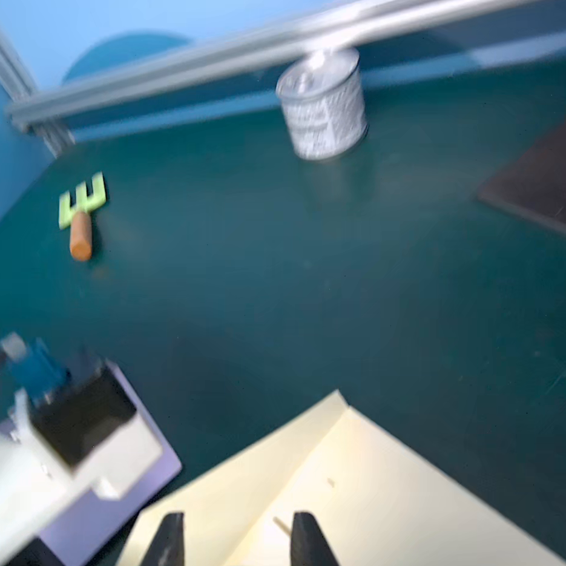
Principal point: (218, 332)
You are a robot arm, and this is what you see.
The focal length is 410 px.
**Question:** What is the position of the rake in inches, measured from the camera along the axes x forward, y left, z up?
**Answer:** (22.0, 7.7, 4.9)

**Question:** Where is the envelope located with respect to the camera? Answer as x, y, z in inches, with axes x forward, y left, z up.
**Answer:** (7.8, -3.3, -4.1)

